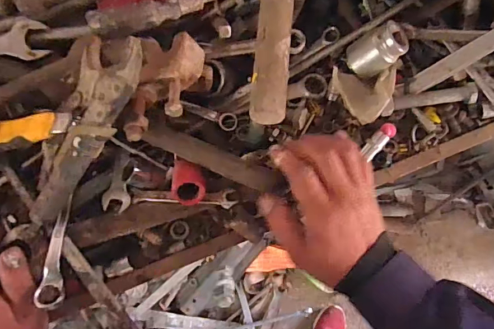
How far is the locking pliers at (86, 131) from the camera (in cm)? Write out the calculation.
Edge pixels: (117, 43), (53, 222)
Physical size across the line of sight: about 18.3 cm
Apparent size = sqrt((117 - 53)^2 + (222 - 43)^2) = 190 px
Focal length: about 410 px
Depth = focal length * physical size / apparent size = 410 * 18.3 / 190 = 39.5 cm
